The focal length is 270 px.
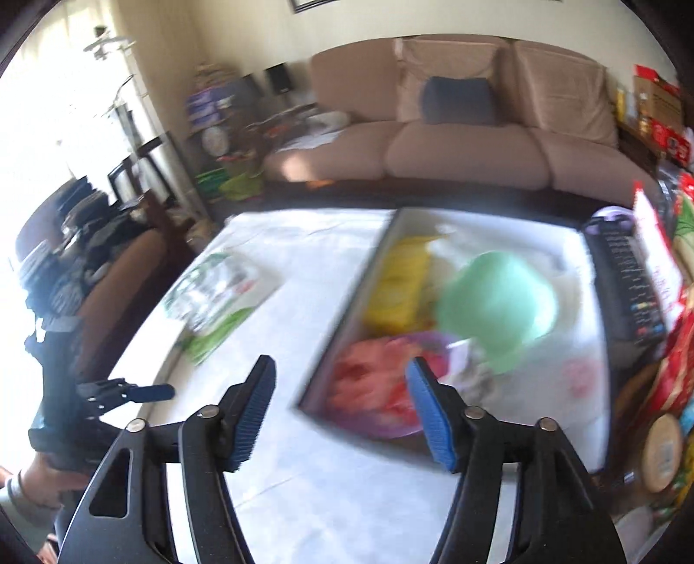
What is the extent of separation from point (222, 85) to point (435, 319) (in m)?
2.10

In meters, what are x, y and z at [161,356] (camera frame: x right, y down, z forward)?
(-0.334, 0.129, 0.404)

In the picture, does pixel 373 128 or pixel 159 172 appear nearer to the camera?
pixel 373 128

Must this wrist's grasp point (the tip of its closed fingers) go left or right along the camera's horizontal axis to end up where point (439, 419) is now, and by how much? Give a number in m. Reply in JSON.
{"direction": "right", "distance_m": 0.032}

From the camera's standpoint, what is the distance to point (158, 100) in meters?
1.17

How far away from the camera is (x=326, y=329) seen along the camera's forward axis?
1.301ft

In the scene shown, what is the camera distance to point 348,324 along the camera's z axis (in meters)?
0.28

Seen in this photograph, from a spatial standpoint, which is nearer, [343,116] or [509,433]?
[509,433]

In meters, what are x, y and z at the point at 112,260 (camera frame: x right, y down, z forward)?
(-0.958, -0.114, 0.807)

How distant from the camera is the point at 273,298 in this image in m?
0.47

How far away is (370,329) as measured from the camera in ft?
0.99

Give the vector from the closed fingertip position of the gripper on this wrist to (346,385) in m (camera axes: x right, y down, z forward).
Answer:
(0.005, 0.056, 0.112)

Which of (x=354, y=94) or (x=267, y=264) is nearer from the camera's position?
(x=267, y=264)

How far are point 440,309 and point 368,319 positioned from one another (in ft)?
0.27

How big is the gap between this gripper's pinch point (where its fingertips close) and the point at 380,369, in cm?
12.7

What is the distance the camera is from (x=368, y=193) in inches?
41.48

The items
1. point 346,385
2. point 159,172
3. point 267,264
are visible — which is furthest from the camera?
point 159,172

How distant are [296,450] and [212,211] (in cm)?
152.0

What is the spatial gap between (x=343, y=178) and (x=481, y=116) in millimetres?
695

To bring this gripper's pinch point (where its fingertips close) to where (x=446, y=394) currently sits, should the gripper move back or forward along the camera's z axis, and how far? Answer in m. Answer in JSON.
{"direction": "back", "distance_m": 0.042}

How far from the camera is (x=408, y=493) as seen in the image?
0.699ft

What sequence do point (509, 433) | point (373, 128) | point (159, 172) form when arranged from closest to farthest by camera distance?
1. point (509, 433)
2. point (373, 128)
3. point (159, 172)

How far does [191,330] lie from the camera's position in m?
0.46

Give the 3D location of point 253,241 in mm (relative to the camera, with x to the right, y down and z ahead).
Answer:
(-214, -114, 625)

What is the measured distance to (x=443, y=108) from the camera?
36.42 inches

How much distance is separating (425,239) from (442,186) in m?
0.66

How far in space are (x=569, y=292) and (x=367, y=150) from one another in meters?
0.92
